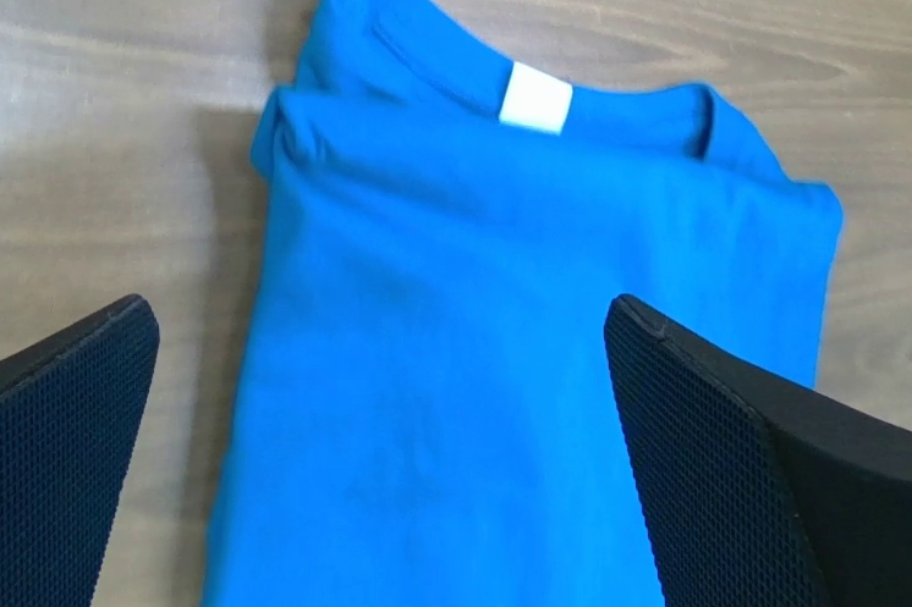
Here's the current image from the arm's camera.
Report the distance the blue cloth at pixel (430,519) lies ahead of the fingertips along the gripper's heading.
around 0.9 cm
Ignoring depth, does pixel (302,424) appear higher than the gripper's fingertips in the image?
no
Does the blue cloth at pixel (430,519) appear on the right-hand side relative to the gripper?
yes
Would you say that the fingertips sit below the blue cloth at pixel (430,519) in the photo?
no
